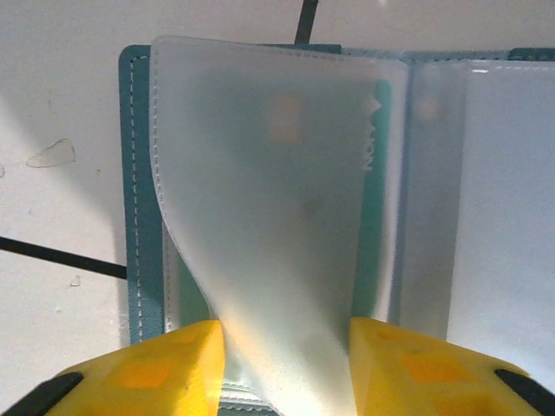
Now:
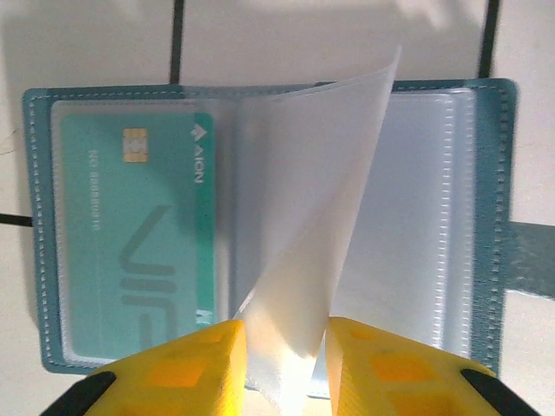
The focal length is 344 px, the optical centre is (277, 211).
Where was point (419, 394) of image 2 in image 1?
on the gripper
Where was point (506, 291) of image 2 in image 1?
out of view
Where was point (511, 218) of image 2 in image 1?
out of view
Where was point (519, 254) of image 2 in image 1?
out of view
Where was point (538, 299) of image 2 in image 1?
out of view
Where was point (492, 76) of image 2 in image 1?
out of view
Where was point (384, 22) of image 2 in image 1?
out of view
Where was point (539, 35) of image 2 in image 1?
out of view
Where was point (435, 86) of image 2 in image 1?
out of view
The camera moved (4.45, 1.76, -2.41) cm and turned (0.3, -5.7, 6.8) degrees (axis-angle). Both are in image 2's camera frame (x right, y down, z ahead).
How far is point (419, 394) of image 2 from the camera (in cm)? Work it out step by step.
Same point in image 1: it moves with the camera, so can't triangulate
Estimated depth: about 5.7 cm
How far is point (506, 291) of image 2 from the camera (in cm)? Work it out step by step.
Same point in image 1: out of view, so can't triangulate
Estimated depth: about 10.7 cm
